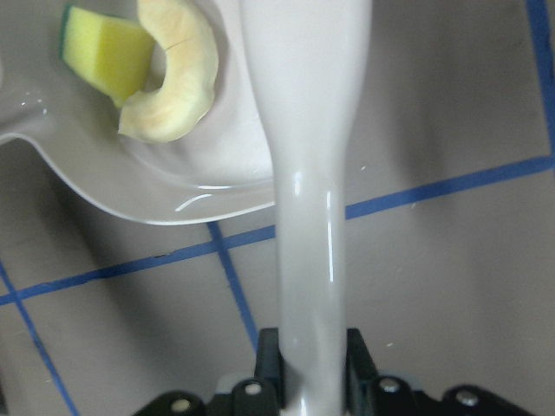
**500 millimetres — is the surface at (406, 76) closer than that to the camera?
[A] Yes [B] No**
[A]

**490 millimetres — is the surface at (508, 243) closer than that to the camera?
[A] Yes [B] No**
[A]

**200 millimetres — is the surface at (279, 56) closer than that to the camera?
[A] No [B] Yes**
[B]

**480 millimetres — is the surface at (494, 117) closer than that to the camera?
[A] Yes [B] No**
[A]

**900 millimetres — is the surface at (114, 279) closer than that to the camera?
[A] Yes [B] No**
[A]

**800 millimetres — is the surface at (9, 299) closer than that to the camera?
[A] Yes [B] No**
[A]

